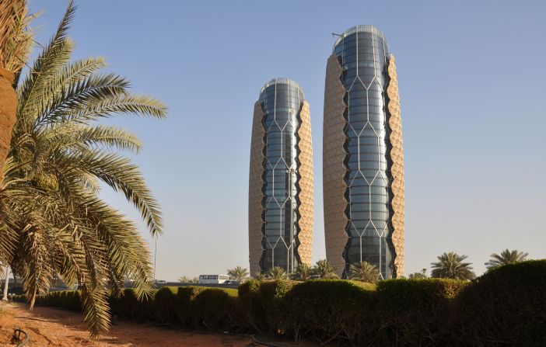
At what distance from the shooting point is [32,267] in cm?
1274

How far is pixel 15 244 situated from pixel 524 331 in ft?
43.6

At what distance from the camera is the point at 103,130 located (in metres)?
16.0

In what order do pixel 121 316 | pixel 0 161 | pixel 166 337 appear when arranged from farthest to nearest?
pixel 121 316 → pixel 166 337 → pixel 0 161

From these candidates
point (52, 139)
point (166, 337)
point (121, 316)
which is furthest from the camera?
point (121, 316)

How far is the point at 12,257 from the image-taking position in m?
14.2

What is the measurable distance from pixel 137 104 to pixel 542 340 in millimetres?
12483

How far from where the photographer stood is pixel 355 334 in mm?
18641

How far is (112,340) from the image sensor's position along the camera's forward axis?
21.8 metres

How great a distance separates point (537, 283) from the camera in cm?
1280

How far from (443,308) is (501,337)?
7.10 ft

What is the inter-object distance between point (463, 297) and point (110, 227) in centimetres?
996

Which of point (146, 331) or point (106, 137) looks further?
point (146, 331)

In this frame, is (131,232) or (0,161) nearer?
(0,161)

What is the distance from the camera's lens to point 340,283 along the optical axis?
19.6 metres

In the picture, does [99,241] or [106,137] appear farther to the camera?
[106,137]

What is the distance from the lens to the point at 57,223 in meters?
13.3

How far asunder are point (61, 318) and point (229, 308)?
61.4ft

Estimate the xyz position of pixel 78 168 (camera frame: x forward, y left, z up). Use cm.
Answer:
(1212, 455, 11)

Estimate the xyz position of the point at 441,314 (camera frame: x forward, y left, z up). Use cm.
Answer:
(1563, -509, -426)

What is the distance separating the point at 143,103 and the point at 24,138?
12.5 ft

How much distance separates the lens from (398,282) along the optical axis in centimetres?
1733

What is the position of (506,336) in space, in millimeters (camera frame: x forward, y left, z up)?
(13445, -6080, -4249)
